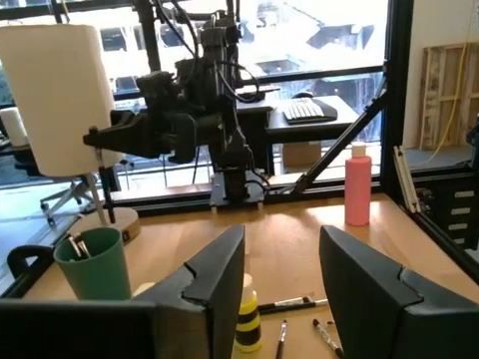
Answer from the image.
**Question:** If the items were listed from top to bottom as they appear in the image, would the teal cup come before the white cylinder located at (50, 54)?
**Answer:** No.

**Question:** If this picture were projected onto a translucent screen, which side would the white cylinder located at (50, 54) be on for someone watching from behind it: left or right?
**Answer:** Right.

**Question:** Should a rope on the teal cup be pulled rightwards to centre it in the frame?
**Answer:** Yes.

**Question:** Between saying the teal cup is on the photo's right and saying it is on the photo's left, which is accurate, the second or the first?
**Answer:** The second.

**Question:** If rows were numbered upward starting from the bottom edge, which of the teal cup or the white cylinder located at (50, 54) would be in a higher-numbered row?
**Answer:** The white cylinder.

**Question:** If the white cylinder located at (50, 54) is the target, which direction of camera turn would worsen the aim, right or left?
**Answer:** Right.

